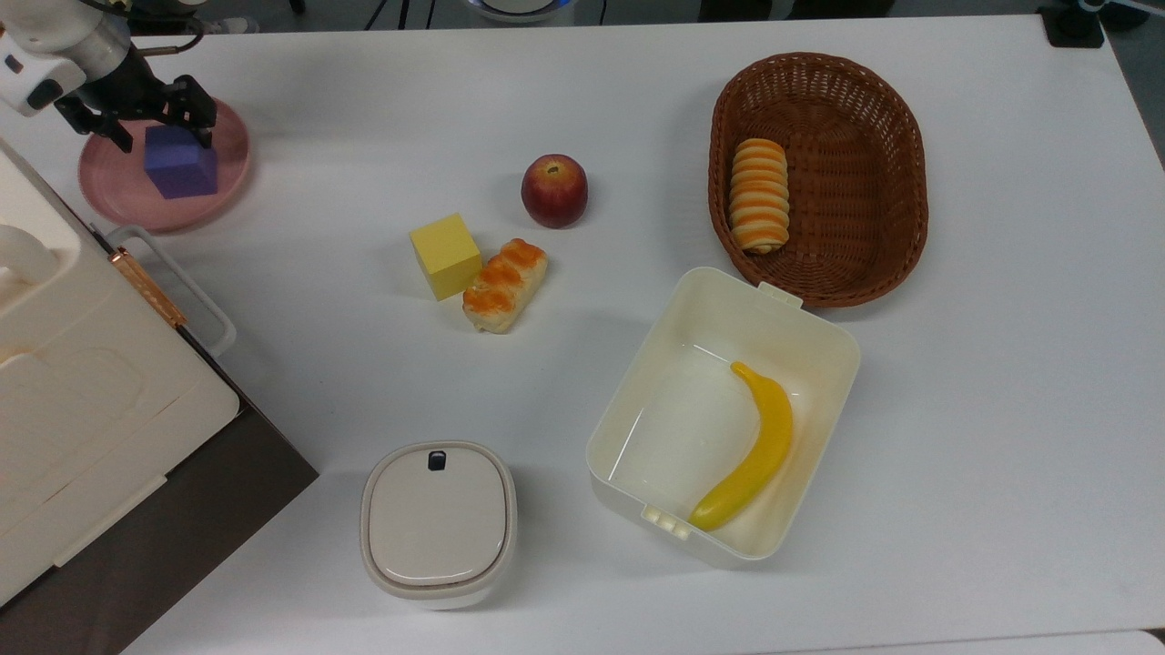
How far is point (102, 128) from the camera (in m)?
0.879
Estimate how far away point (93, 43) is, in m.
0.728
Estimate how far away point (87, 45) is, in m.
0.726
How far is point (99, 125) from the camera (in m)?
0.879
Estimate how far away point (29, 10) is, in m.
0.668
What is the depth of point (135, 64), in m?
0.792
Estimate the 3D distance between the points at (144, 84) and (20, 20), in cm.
13.7
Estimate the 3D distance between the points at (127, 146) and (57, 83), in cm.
19.1
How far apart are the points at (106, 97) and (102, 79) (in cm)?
2.3
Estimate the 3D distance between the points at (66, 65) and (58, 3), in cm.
6.4
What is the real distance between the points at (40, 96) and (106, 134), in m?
0.157
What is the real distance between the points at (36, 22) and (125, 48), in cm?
8.5
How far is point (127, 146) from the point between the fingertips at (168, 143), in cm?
4.3
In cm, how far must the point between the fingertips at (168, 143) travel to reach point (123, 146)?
4.7
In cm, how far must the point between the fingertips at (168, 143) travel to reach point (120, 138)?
4.8
